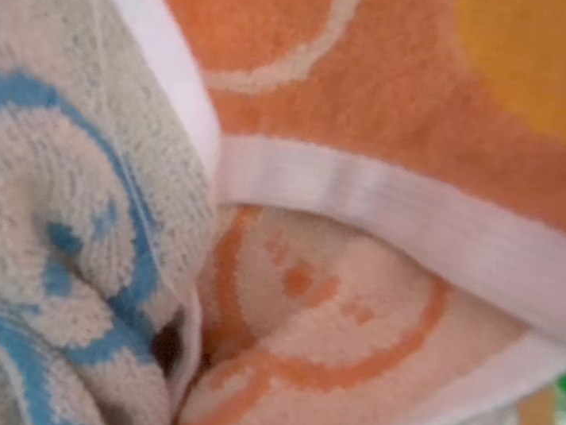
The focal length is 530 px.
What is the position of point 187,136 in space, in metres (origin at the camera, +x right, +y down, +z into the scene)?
(-0.014, -0.010, 0.079)

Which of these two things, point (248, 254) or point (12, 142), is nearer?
point (12, 142)

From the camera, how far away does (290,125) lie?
0.276ft

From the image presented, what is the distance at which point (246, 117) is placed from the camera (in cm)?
8.4

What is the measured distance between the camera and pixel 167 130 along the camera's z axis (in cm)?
7.7

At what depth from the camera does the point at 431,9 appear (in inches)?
3.01

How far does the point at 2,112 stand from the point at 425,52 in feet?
0.183

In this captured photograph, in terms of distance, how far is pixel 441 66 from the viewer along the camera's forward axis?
0.078 meters

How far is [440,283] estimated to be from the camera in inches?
3.43

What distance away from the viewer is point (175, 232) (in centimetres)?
8.1

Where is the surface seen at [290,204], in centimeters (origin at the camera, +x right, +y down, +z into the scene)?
(0.0, -0.1, 8.6)

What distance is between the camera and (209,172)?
0.268 ft

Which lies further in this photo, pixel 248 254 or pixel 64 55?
pixel 248 254

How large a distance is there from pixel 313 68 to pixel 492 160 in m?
0.026

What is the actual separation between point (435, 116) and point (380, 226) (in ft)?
0.051

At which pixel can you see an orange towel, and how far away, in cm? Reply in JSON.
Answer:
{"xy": [529, 21], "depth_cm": 7.5}
